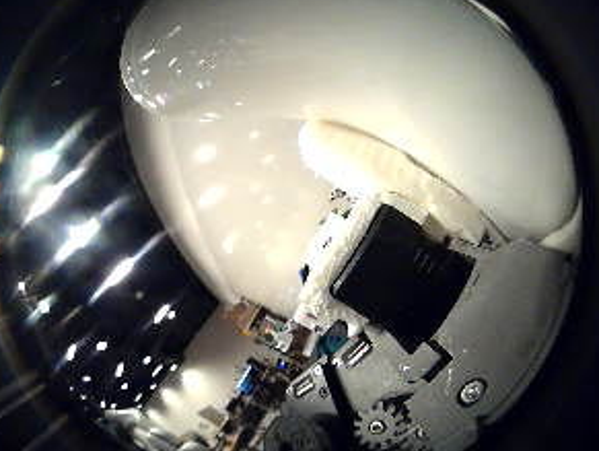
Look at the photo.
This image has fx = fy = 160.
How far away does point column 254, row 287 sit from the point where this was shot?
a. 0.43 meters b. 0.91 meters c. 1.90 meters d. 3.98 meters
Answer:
c.
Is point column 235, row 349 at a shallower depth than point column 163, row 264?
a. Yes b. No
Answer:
b.
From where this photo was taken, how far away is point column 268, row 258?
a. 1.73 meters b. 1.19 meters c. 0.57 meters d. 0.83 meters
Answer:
b.
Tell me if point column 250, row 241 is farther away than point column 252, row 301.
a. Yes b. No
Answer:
b.
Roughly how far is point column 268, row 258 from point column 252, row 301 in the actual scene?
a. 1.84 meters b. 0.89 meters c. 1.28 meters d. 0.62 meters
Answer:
a.
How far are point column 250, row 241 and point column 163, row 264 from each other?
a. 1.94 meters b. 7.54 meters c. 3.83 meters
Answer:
c.
